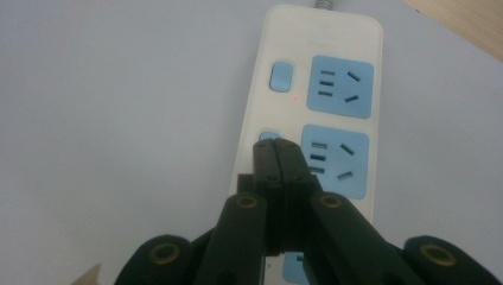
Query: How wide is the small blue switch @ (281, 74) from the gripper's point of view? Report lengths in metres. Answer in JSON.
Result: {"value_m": 0.011}
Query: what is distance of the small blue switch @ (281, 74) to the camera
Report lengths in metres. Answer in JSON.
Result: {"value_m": 0.147}
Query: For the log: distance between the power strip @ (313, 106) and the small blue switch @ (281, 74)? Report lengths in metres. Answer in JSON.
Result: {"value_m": 0.026}
